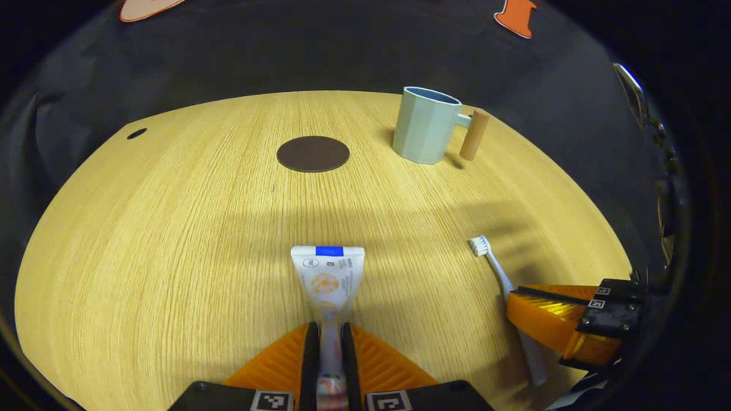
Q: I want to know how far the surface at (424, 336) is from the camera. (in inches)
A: around 5.3in
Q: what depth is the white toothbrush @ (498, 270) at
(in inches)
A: around 7.1in
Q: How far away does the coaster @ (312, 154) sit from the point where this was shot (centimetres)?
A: around 27.6cm
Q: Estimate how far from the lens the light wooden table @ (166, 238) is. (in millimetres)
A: around 159mm
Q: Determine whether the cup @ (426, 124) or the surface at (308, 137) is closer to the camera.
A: the cup @ (426, 124)
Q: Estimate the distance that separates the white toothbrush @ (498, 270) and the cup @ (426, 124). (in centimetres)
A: around 18.5cm
